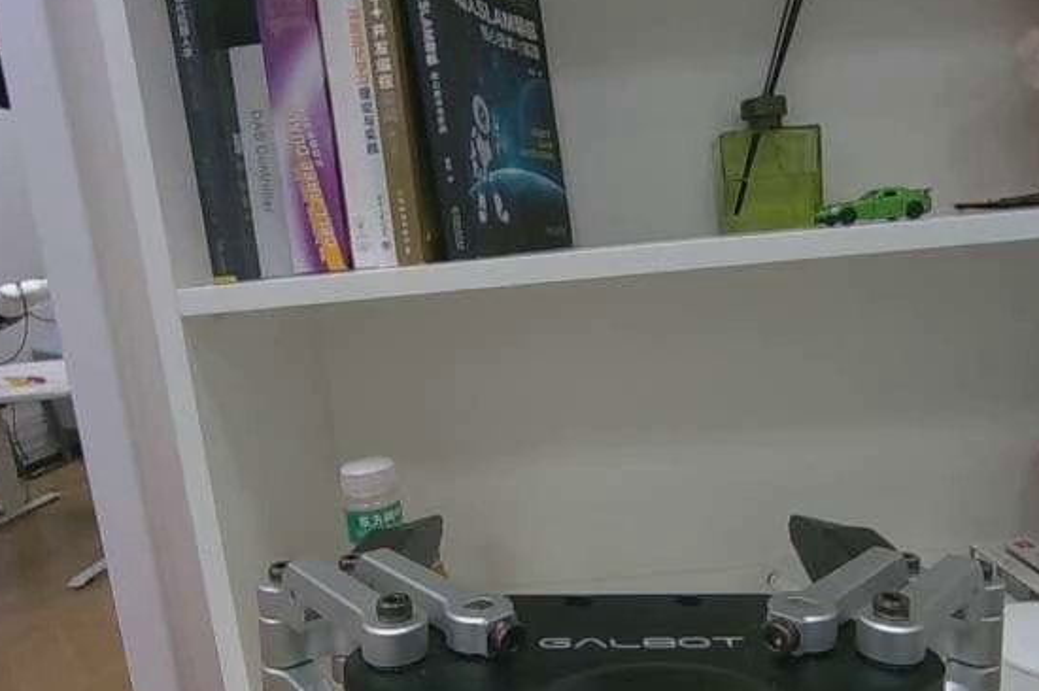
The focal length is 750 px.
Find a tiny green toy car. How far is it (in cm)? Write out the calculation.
Pixel: (875, 206)
Edges: (821, 210), (932, 200)
Span in the image = √((932 − 821)² + (210 − 200)²) = 111 px
Physical span ≈ 7.3 cm
Depth = focal length × physical span ÷ span in the image = 750 × 7.3 ÷ 111 = 49.3 cm
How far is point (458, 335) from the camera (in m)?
0.727
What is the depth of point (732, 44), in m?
0.679
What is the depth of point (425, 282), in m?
0.464
